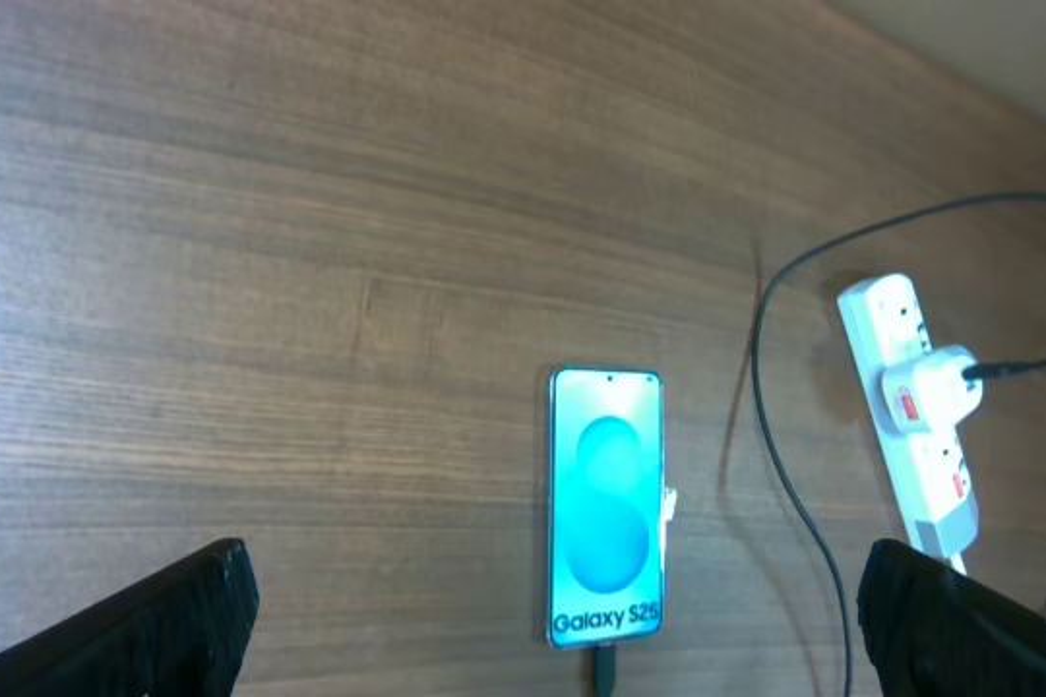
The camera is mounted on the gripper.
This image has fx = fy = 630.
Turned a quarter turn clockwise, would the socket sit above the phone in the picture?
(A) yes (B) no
B
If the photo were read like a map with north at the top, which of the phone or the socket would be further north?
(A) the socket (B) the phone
A
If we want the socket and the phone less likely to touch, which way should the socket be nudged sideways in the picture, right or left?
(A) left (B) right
B
